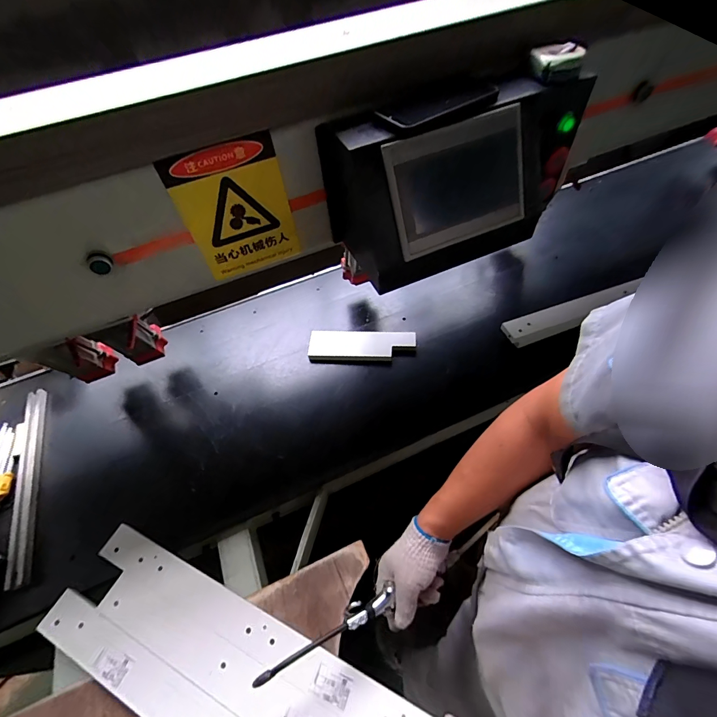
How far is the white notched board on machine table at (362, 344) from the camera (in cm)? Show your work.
Edge pixels: (308, 345), (416, 346)
Actual span ≈ 24.5 cm
Span in the image = √((416 − 308)² + (346 − 345)²) = 108 px
Focal length ≈ 370 px
Distance from the camera = focal length × actual span / span in the image = 370 × 24.5 / 108 = 83.9 cm
